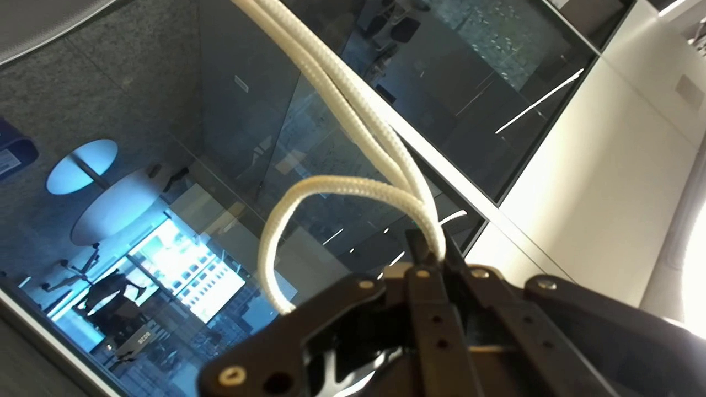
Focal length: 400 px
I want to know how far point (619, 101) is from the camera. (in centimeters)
Point (619, 101) sits about 339.3cm away.
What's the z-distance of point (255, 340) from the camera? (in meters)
Roughly 0.096m from the viewpoint.
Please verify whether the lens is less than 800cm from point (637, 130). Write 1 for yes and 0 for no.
1
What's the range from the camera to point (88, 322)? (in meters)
Roughly 4.102m from the viewpoint.
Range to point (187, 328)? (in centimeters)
Maybe 445.9cm.
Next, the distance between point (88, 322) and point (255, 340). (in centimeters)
I'd say 496.3cm.
